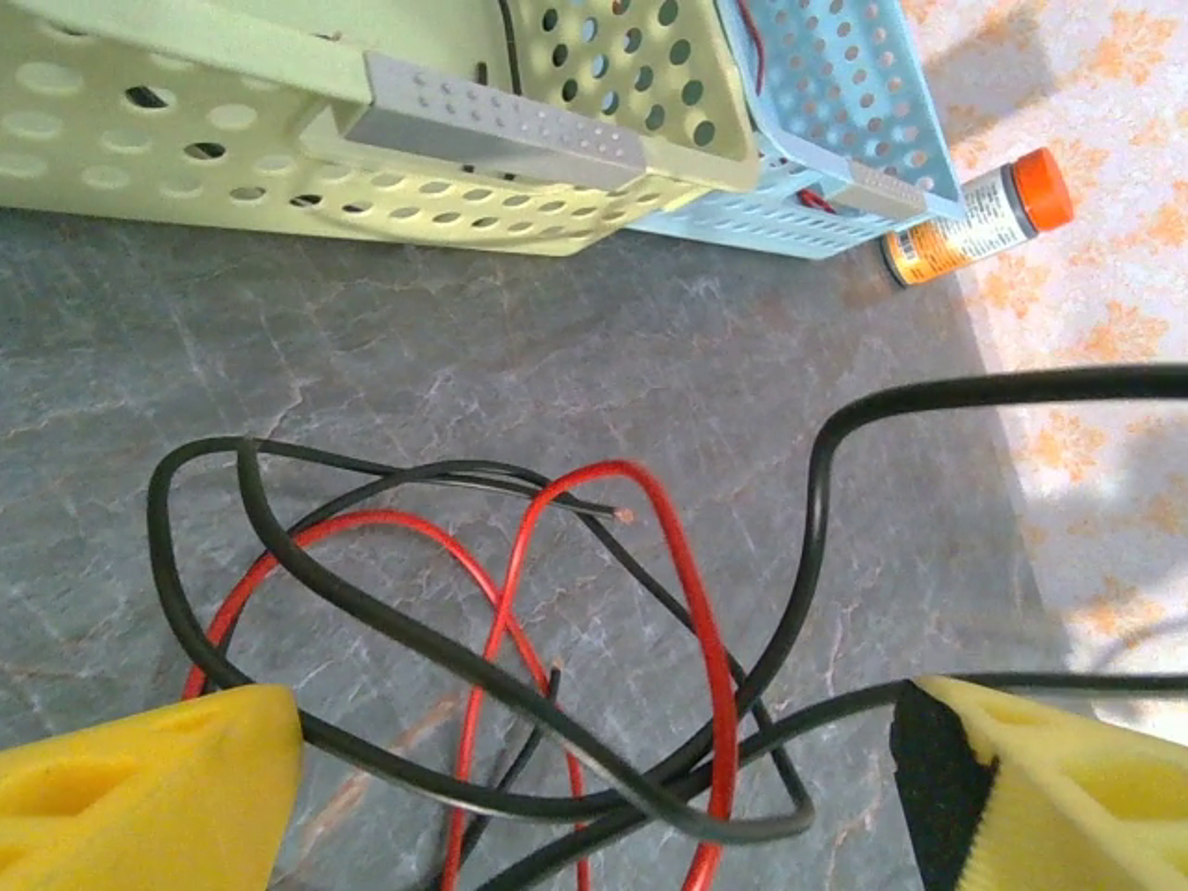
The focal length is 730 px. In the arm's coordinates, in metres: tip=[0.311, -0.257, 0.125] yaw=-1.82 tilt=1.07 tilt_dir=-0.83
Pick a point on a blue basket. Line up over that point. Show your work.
Blue basket: pixel (843, 112)
Going straight down, the gripper lands at: (260, 725)
Gap right in the image ≈ 0.258 m
Gap up in the image ≈ 0.327 m
Image right, in the arm's axes = (cos(yaw), sin(yaw)) = (cos(-1.82), sin(-1.82)) = (-0.247, -0.969)
Image up, in the arm's axes = (-sin(yaw), cos(yaw)) = (0.969, -0.247)
Move = gap right × image right + gap up × image up = 0.258 × (-0.247, -0.969) + 0.327 × (0.969, -0.247) = (0.253, -0.331) m
New position = tip + move = (0.311, -0.257) + (0.253, -0.331) = (0.564, -0.588) m
Distance to move = √(0.253² + (-0.331)²) = 0.417 m
Lined up before moving (within 0.02 m)? 0.417 ≥ 0.02, so no
